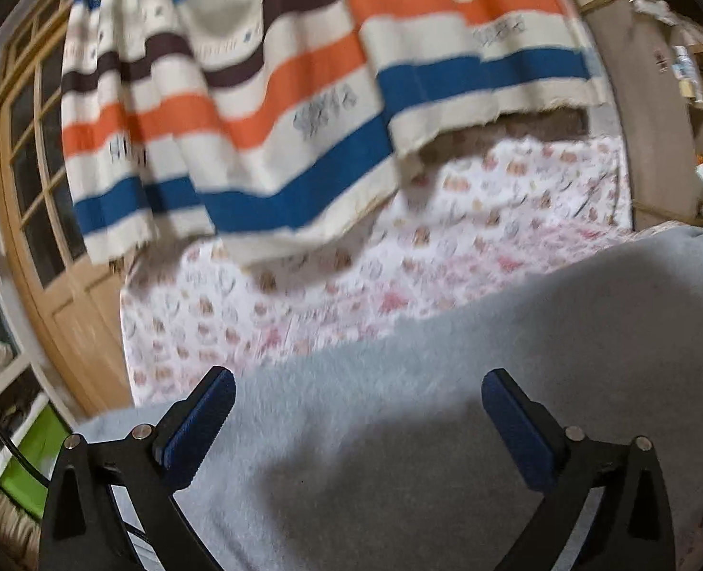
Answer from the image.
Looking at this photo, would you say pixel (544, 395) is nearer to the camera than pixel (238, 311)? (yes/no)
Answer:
yes
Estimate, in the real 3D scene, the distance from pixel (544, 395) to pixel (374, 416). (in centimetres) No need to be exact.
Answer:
roughly 11 cm
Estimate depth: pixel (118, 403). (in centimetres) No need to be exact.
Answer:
roughly 77 cm
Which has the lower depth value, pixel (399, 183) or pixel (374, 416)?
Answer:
pixel (374, 416)
